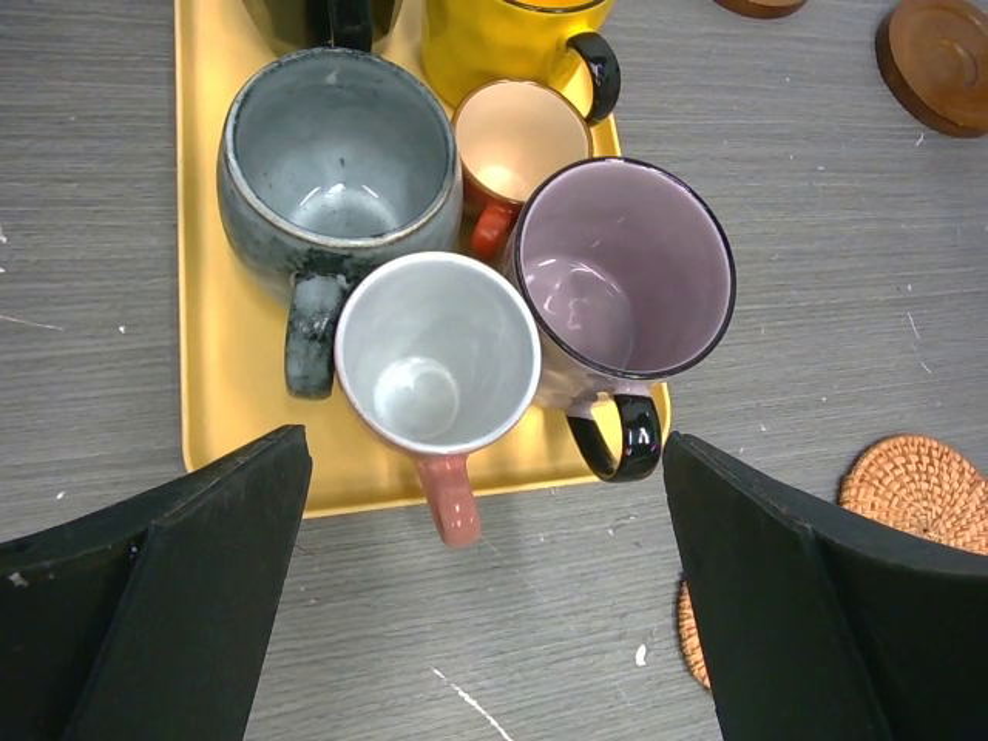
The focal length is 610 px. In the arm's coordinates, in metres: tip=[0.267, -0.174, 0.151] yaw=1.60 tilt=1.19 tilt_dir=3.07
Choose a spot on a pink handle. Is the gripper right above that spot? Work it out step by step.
Pink handle: at (443, 477)
Going straight down, the gripper lands at: (443, 471)
Offset right in the picture ~ 0.001 m
Offset up in the picture ~ -0.001 m
Picture right, in the arm's axes = (cos(yaw), sin(yaw)) = (cos(1.60), sin(1.60)) = (-0.029, 1.000)
Picture up, in the arm's axes = (-sin(yaw), cos(yaw)) = (-1.000, -0.029)
Move = offset right * picture right + offset up * picture up = 0.001 * (-0.029, 1.000) + (-0.001) * (-1.000, -0.029) = (0.001, 0.001) m
Target = tip + move = (0.267, -0.174) + (0.001, 0.001) = (0.268, -0.173) m
Length of the move = sqrt(0.001**2 + 0.001**2) = 0.001 m
Lined up (within 0.02 m)? 0.001 < 0.02, so yes
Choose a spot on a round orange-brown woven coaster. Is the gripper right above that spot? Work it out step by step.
Round orange-brown woven coaster: at (911, 482)
Going straight down, the gripper lands at: (443, 471)
Offset right in the picture ~ 0.268 m
Offset up in the picture ~ 0.012 m
Picture right, in the arm's axes = (cos(yaw), sin(yaw)) = (cos(1.60), sin(1.60)) = (-0.029, 1.000)
Picture up, in the arm's axes = (-sin(yaw), cos(yaw)) = (-1.000, -0.029)
Move = offset right * picture right + offset up * picture up = 0.268 * (-0.029, 1.000) + 0.012 * (-1.000, -0.029) = (-0.020, 0.268) m
Target = tip + move = (0.267, -0.174) + (-0.020, 0.268) = (0.247, 0.094) m
Length of the move = sqrt((-0.020)**2 + 0.268**2) = 0.269 m
Lined up (within 0.02 m)? 0.269 >= 0.02, so no
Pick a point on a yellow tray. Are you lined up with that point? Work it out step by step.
Yellow tray: at (235, 397)
Going straight down, the gripper lands at: (443, 471)
Offset right in the picture ~ -0.081 m
Offset up in the picture ~ 0.038 m
Picture right, in the arm's axes = (cos(yaw), sin(yaw)) = (cos(1.60), sin(1.60)) = (-0.029, 1.000)
Picture up, in the arm's axes = (-sin(yaw), cos(yaw)) = (-1.000, -0.029)
Move = offset right * picture right + offset up * picture up = -0.081 * (-0.029, 1.000) + 0.038 * (-1.000, -0.029) = (-0.036, -0.082) m
Target = tip + move = (0.267, -0.174) + (-0.036, -0.082) = (0.231, -0.256) m
Length of the move = sqrt((-0.036)**2 + (-0.082)**2) = 0.090 m
Lined up (within 0.02 m)? 0.090 >= 0.02, so no
